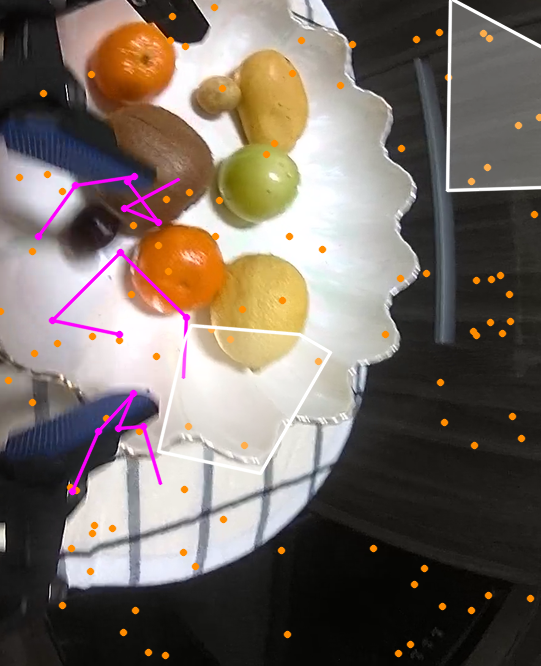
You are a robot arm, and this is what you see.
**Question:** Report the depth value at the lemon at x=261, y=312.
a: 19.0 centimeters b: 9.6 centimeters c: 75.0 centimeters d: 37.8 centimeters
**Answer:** a: 19.0 centimeters

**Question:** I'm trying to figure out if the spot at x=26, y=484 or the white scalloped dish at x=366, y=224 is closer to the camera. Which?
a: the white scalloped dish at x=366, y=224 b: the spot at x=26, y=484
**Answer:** b: the spot at x=26, y=484

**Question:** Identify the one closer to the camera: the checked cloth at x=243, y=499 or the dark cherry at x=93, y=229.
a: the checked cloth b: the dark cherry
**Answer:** b: the dark cherry

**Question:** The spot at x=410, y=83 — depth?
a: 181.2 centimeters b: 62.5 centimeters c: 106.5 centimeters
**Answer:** b: 62.5 centimeters

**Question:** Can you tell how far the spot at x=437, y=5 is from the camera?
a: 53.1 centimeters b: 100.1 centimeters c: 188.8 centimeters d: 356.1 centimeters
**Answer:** a: 53.1 centimeters

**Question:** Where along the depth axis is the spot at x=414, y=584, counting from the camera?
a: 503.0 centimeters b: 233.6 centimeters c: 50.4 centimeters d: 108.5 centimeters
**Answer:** c: 50.4 centimeters

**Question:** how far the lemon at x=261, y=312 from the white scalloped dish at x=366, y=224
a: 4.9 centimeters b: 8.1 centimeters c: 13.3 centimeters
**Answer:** c: 13.3 centimeters

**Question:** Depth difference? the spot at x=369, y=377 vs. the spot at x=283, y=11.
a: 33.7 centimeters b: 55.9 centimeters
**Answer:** b: 55.9 centimeters

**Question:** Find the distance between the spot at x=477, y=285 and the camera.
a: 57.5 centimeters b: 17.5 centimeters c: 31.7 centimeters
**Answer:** a: 57.5 centimeters

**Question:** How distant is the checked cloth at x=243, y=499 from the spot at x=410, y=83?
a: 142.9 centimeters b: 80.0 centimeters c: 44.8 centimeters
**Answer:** b: 80.0 centimeters

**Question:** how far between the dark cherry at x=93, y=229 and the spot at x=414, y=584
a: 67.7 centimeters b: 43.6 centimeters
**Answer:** a: 67.7 centimeters

